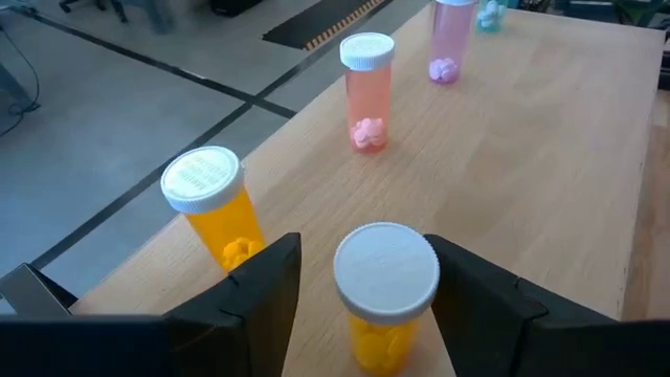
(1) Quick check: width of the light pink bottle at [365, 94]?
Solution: Probably around 23 mm.
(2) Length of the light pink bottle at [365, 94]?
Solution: 66 mm.
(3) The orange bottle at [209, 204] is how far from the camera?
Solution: The camera is 109 mm from the orange bottle at [209, 204].
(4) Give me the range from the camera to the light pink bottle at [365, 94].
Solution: Roughly 178 mm.
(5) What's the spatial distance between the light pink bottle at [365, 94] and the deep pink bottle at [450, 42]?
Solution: I get 93 mm.
